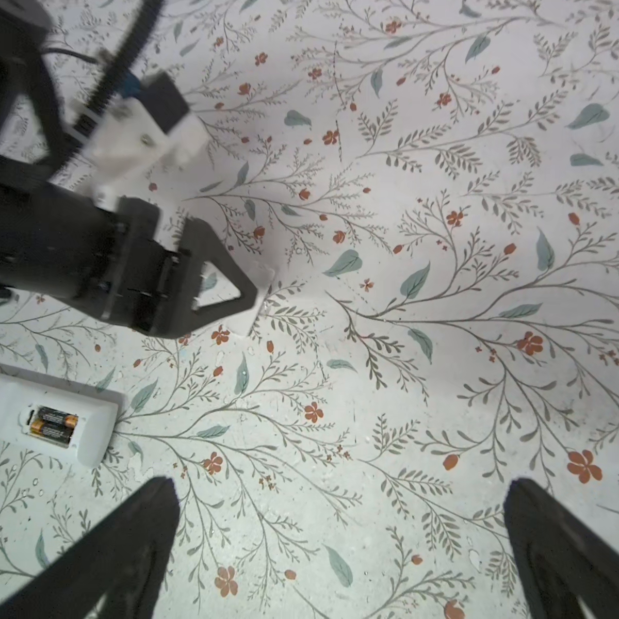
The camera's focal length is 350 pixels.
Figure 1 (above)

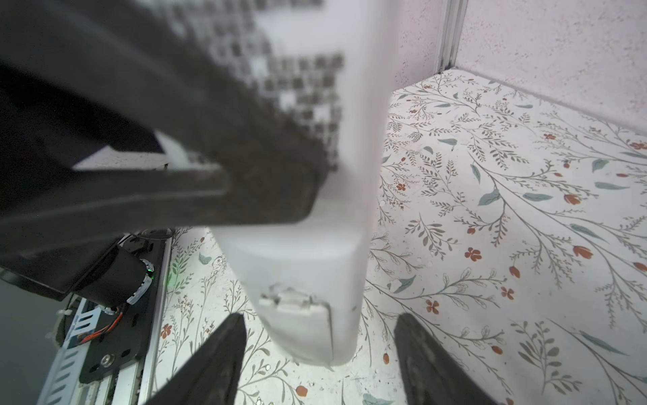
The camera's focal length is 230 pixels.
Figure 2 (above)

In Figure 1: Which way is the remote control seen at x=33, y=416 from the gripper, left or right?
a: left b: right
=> a
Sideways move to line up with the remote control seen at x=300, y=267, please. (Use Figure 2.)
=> left: 5 mm
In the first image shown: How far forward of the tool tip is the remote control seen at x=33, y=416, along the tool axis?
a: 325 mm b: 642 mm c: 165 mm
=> c
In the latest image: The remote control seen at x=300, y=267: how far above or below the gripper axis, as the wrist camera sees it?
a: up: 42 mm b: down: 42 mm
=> a
